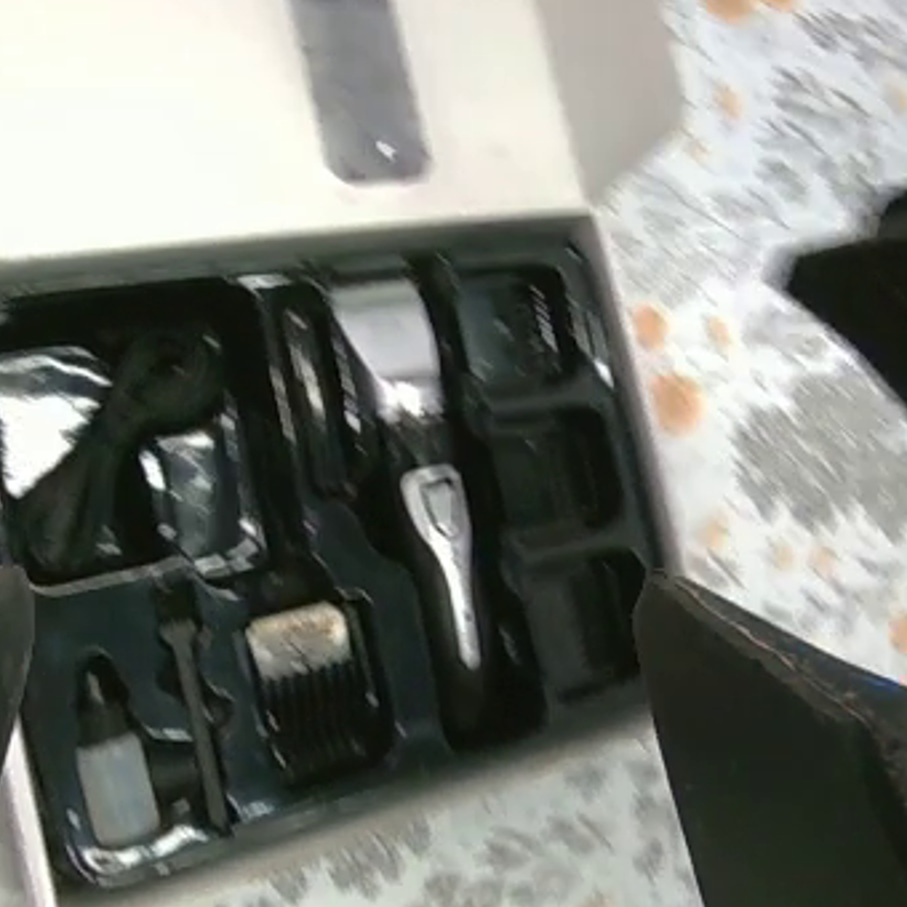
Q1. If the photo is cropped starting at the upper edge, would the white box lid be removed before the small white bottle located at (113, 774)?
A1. yes

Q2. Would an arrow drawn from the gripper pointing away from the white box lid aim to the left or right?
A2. right

